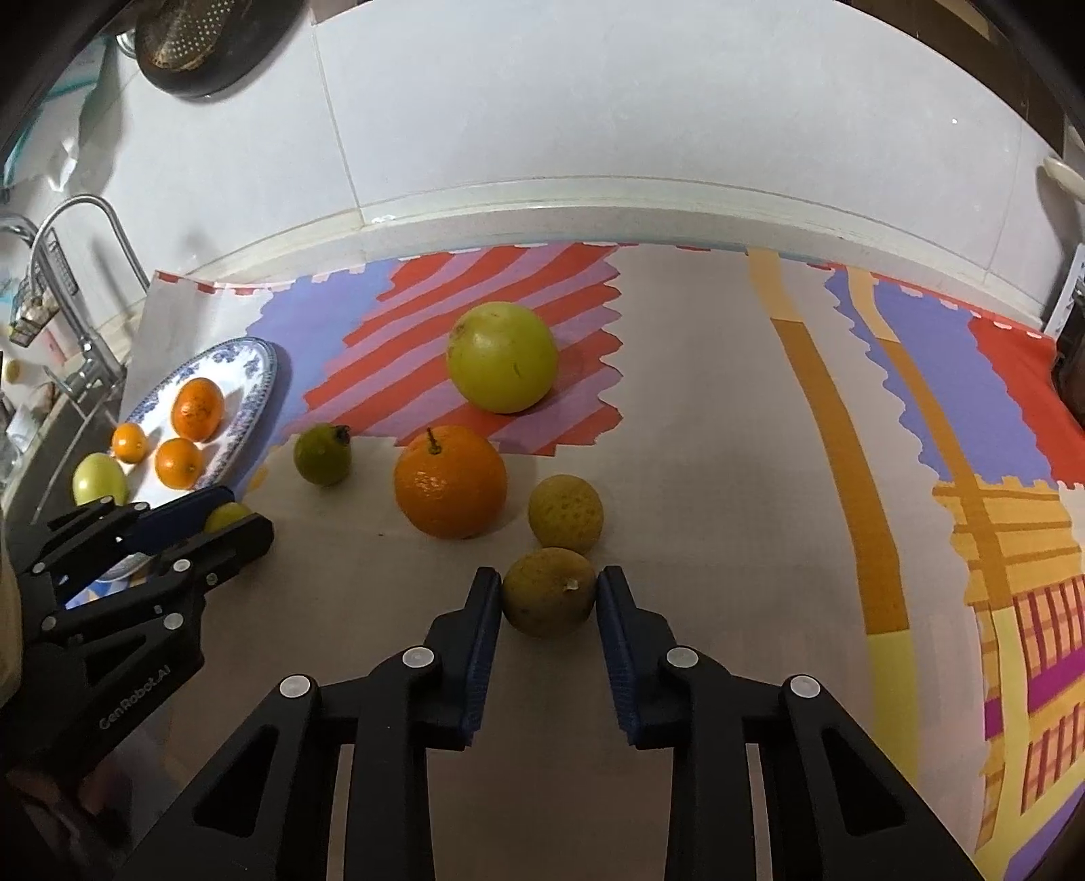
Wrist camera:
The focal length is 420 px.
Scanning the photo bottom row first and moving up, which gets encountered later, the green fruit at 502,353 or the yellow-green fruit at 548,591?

the green fruit

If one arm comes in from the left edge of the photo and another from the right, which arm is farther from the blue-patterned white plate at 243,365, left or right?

right

